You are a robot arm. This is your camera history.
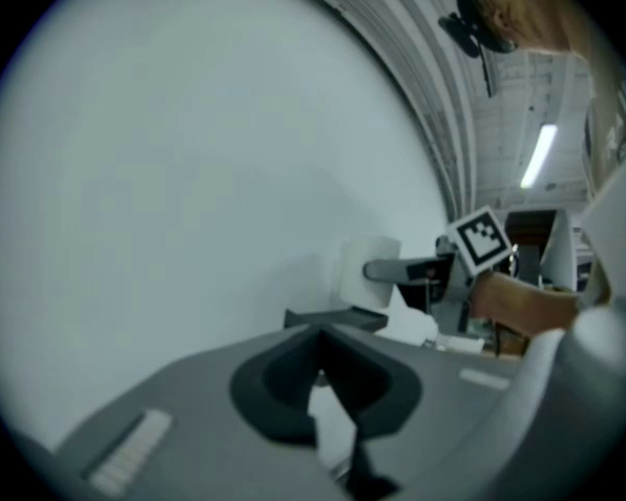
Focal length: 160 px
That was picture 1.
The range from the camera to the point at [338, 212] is 31.1 cm.
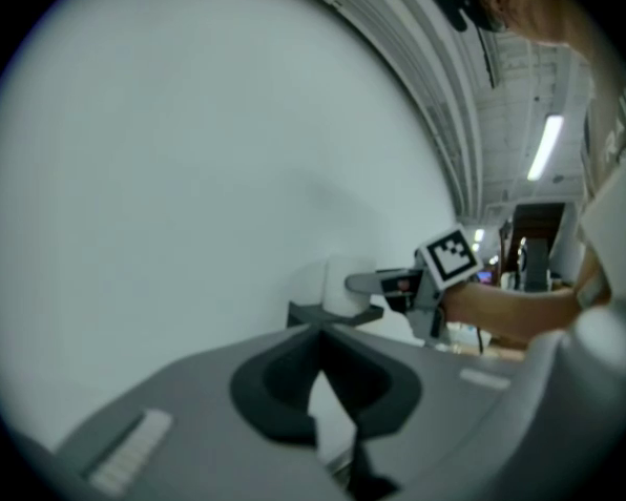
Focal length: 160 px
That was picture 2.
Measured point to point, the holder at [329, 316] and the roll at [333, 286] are 5.0 cm apart.
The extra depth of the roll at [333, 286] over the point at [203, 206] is 6.8 cm.
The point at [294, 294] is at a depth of 27.1 cm.
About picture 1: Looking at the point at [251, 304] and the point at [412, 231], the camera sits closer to the point at [251, 304].
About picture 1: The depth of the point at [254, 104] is 18.9 cm.
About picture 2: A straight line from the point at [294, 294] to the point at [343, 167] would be 30.6 cm long.
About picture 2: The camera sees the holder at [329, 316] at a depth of 22.0 cm.
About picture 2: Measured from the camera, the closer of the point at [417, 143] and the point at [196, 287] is the point at [196, 287].
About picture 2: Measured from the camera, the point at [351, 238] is 36.2 cm away.
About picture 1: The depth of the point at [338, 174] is 31.3 cm.
